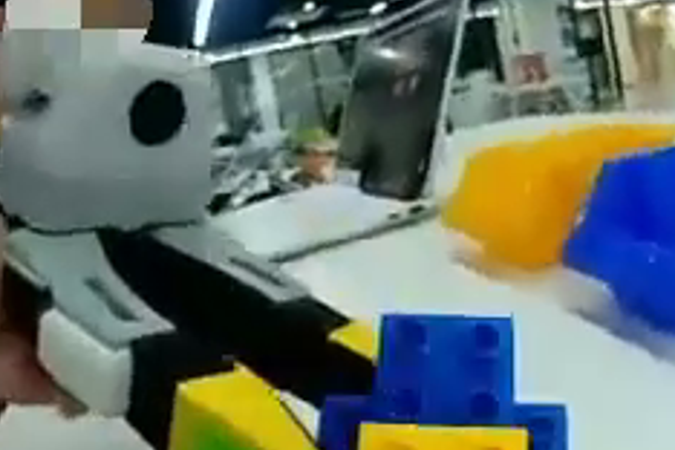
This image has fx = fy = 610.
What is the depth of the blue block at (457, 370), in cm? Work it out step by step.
Physical size ≈ 3.0 cm
Edges: (379, 370), (512, 370)
Size in the image = 512 - 379 = 133 px
Depth = focal length * physical size / size in the image = 610 * 3.0 / 133 = 13.8 cm
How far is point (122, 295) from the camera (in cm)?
16.1
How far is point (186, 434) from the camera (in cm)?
13.0
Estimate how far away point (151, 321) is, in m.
0.152
